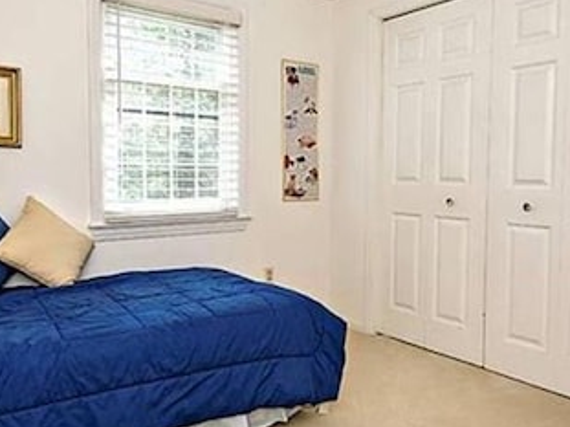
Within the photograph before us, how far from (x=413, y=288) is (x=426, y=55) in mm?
1505

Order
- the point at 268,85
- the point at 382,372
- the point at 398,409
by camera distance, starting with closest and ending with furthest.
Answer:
the point at 398,409 < the point at 382,372 < the point at 268,85

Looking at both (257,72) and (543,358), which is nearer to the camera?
(543,358)

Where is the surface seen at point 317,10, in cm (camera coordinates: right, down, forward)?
(24, -148, 407)

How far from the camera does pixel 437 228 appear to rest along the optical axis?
3529 mm

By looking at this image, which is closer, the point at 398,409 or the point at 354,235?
the point at 398,409

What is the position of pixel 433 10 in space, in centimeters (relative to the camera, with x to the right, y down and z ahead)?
(92, -127, 348)

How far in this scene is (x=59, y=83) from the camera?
119 inches

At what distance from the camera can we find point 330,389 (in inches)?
98.0

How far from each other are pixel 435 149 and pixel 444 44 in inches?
25.0

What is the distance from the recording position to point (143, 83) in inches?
131

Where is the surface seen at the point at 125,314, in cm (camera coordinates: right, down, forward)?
(-63, 40, 220)

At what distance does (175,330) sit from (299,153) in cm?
219

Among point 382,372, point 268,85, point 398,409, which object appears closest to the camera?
point 398,409

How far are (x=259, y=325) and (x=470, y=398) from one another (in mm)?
1280

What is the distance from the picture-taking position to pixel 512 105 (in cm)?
307

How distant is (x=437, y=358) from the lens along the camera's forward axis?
3491 mm

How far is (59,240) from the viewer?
2827 millimetres

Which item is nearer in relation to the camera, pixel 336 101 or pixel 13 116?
pixel 13 116

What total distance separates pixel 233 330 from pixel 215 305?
16 centimetres

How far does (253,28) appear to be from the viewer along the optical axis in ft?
12.2

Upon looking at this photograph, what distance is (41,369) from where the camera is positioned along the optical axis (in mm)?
1810

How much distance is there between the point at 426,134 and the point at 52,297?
7.80ft
